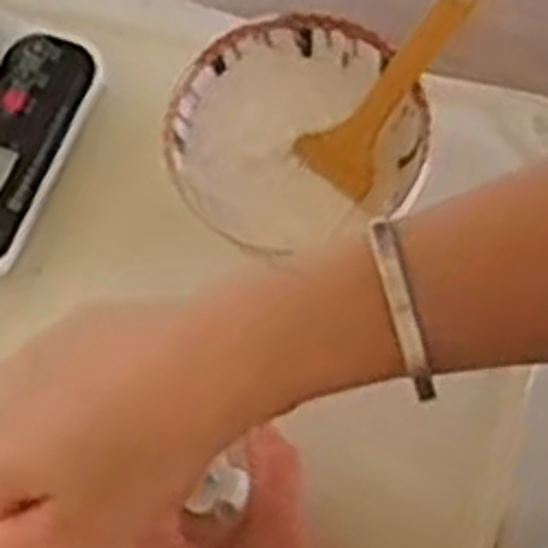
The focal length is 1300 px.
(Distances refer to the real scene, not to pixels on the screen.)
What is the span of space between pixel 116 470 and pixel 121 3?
13.04 inches

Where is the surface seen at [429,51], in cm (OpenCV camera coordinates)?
(6.8, -9.7, 56.7)

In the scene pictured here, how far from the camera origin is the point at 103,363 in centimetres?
40.8

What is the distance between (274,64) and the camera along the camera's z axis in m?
0.600

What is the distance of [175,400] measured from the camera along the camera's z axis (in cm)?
39.7

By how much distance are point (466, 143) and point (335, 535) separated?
0.203m

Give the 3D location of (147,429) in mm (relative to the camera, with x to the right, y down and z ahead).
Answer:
(-38, 47, 397)

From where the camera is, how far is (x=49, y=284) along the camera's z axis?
61.8 cm

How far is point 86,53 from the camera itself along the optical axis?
64.2 centimetres

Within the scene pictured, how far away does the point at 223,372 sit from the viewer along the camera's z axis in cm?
39.7

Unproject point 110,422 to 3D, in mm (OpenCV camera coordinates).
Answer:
(-50, 45, 398)

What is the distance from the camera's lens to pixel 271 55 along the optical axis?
1.969 feet

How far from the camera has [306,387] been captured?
15.69 inches

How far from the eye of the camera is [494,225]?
0.392 m
